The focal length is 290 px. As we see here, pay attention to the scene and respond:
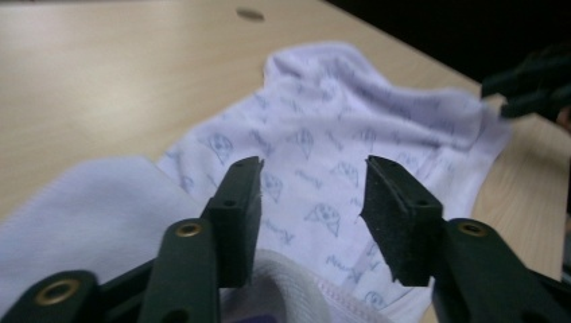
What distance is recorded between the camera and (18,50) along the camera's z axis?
0.284m

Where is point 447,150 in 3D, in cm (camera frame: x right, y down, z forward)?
(18.3, -1.3, 32.8)

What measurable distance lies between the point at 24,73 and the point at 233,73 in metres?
0.198

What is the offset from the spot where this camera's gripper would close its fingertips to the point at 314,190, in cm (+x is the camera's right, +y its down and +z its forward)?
(1.6, 1.8, 14.8)

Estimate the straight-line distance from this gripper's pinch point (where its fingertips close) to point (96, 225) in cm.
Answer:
14.7

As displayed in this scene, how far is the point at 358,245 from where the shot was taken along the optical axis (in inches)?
9.18

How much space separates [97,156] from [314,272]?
187 millimetres

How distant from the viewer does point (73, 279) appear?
56 mm

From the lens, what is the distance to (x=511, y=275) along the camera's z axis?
53 millimetres

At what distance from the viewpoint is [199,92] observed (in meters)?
0.313

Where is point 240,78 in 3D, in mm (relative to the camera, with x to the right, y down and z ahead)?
(-54, -99, 350)

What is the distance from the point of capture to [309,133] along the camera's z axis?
30.7 centimetres

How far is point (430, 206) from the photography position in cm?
7.0

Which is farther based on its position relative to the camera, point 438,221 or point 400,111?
point 400,111

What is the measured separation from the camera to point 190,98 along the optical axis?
301 mm

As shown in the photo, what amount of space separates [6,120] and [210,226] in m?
0.259

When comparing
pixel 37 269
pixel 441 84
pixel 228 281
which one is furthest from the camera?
pixel 441 84

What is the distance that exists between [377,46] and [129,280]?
0.568 meters

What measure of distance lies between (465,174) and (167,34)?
397 mm

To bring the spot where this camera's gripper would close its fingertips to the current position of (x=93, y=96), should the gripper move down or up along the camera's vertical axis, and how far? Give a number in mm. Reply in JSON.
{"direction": "up", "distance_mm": 68}

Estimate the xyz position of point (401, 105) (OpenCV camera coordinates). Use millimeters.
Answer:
(145, -70, 363)

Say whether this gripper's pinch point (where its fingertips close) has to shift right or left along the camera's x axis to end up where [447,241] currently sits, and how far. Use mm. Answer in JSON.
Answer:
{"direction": "right", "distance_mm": 27}

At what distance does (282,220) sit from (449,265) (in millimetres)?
173

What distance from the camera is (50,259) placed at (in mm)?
163

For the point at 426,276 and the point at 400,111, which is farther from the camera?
the point at 400,111

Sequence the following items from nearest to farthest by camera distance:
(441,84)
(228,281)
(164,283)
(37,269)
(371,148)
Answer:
(164,283) < (228,281) < (37,269) < (371,148) < (441,84)

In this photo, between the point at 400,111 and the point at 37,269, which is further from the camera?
the point at 400,111
